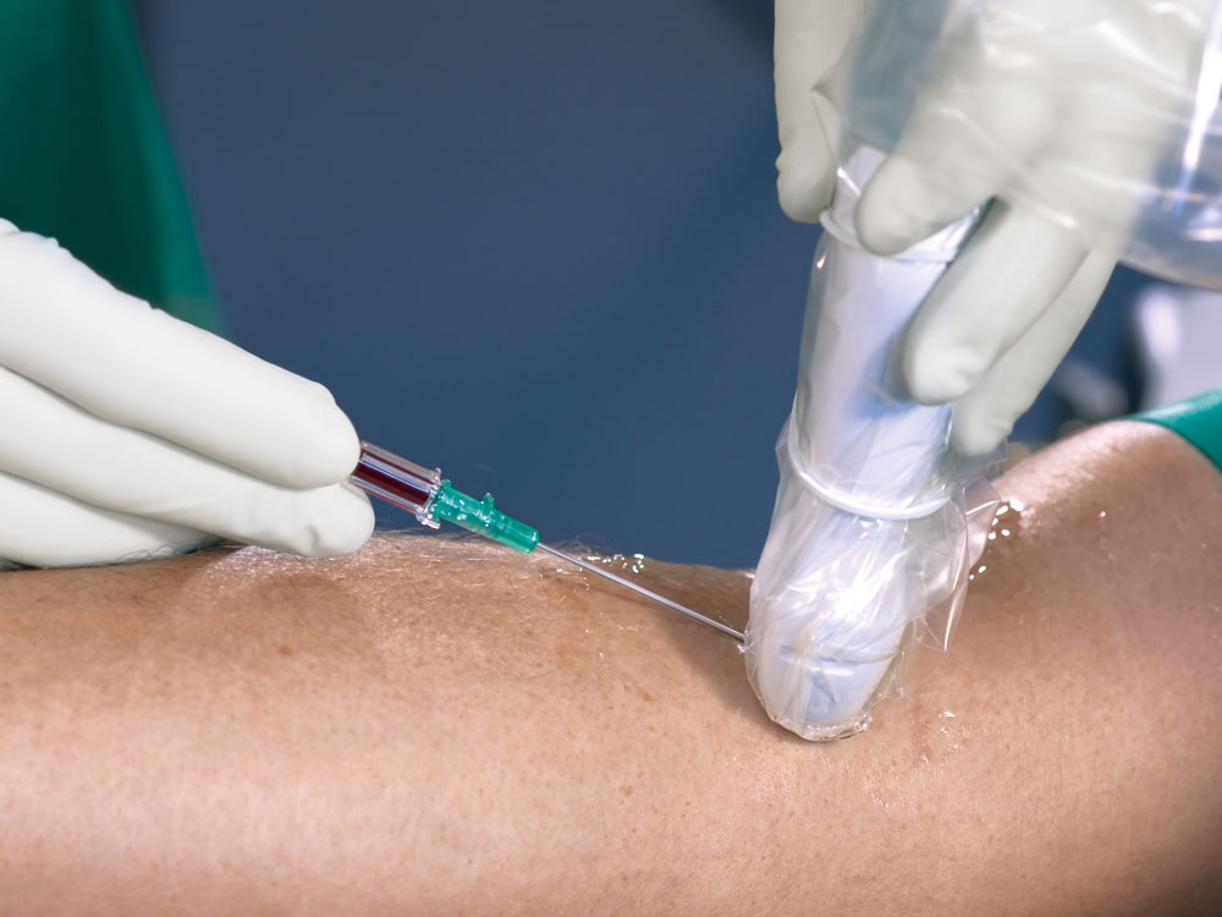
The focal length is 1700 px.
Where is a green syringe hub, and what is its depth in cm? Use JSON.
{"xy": [482, 519], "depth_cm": 34.9}
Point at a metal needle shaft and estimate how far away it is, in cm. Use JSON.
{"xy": [645, 593], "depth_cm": 35.8}
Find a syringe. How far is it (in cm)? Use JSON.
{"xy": [477, 519], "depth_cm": 34.9}
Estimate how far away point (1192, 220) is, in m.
0.273
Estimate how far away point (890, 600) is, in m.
0.310
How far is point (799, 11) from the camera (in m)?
0.316
